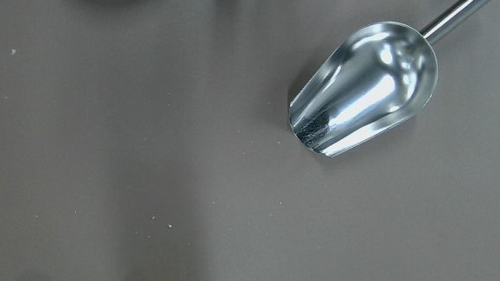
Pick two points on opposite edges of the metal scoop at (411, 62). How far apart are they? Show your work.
Real span ~ 8.4 cm
Edge pixels: (373, 24), (435, 86)
Apparent span = sqrt((435 - 373)**2 + (86 - 24)**2) = 88 px
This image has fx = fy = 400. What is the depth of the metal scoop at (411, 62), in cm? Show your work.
Distance = focal length * real span / apparent span = 400 * 8.4 / 88 = 38.2 cm
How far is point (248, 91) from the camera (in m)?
0.424
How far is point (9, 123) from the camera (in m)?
0.426
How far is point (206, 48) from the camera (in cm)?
42.5
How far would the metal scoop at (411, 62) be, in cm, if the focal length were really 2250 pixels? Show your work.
Distance = focal length * real span / apparent span = 2250 * 8.4 / 88 = 214.8 cm
